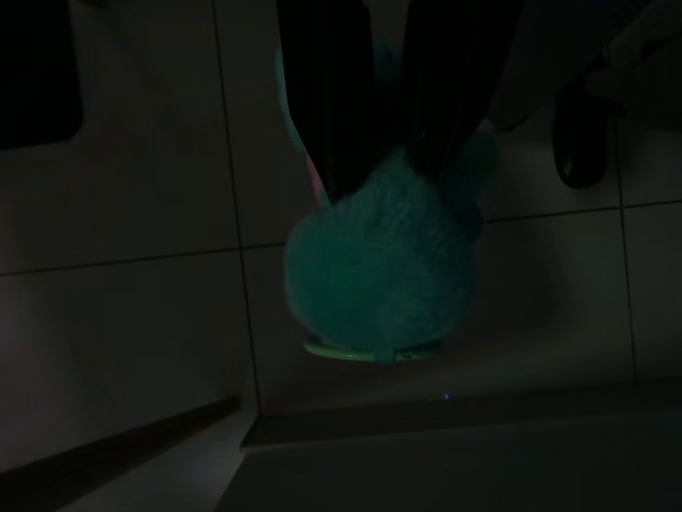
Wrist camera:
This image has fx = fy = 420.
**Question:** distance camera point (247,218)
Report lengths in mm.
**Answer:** 661 mm.

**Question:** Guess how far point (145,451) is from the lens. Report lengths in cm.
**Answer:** 44.5 cm.

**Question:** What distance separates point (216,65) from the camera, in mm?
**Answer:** 635 mm.

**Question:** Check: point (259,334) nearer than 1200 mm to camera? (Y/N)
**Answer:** Y.

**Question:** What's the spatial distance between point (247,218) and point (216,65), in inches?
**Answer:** 9.2 in.

